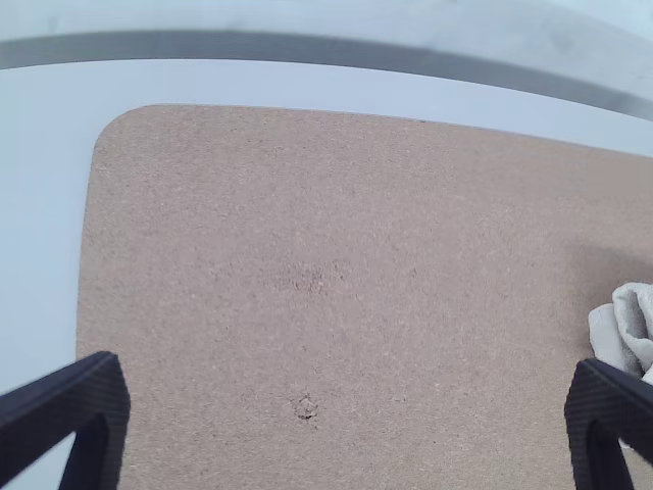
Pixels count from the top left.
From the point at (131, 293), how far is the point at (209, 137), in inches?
4.3
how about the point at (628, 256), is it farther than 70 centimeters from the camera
Nope
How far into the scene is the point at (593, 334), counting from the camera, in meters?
0.344
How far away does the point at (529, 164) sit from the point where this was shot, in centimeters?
39.5
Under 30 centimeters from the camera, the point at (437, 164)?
Nope
